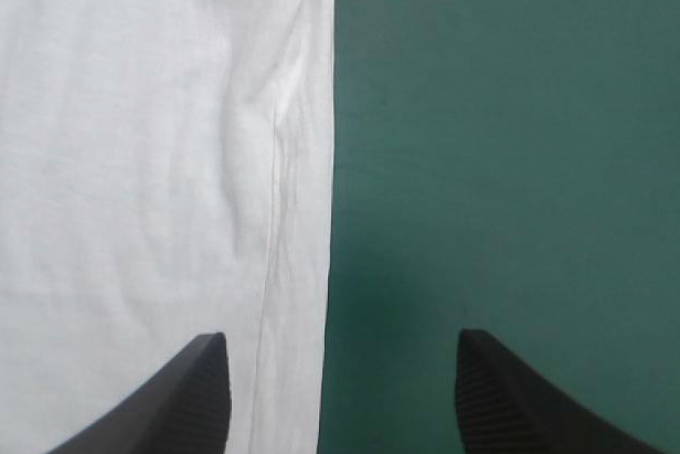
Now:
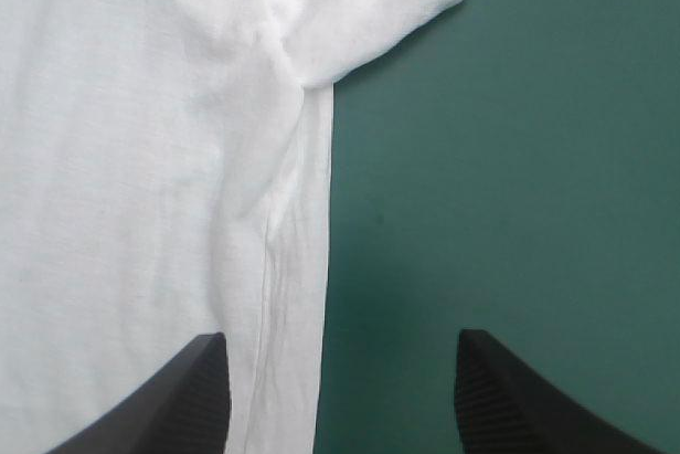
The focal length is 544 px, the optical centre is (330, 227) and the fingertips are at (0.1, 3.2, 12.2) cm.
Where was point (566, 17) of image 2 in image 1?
out of view
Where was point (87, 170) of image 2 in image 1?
[103, 65]
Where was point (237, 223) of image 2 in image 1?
[246, 108]
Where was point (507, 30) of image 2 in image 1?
out of view
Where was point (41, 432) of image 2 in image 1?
[66, 318]
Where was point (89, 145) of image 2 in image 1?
[104, 40]
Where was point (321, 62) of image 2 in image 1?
out of view
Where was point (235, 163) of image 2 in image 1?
[242, 49]
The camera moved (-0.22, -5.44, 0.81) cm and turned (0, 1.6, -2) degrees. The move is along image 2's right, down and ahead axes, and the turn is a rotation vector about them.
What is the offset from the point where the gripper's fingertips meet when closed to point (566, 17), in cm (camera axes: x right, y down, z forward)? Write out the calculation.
Match in image 1: out of view, so can't triangulate
Depth ≈ 25.4 cm
Right of the camera ≈ 10.9 cm
Down from the camera ≈ -9.7 cm
From the fingertips = (right, down, depth) - fingertips = (10.9, -9.7, 25.4) - (0.1, 3.2, 12.2) = (10.8, -12.9, 13.2) cm
Between the fingers? no
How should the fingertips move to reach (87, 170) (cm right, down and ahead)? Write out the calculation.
Match in image 1: (103, 65)
Lens distortion: small
With the camera's turn undone = (103, 65) rotated by (0, -1.6, 2) degrees = (91, 55)
Shift in y = 55 - 170 = -115 px
Pixels from centre = 55 - 227 = -172 px
Depth = (focal length * move down - pixels from centre * move ahead) / shift = (544 * (-5.44) - (-172) * 0.81) / (-115) = (-2959.36 - (-139.32)) / (-115) = -2820.04 / (-115) = 24.5 cm
Right of the camera ≈ -10.8 cm
Down from the camera ≈ -2.5 cm
From the fingertips = (right, down, depth) - fingertips = (-10.8, -2.5, 24.5) - (0.1, 3.2, 12.2) = (-10.9, -5.7, 12.3) cm
Between the fingers? no
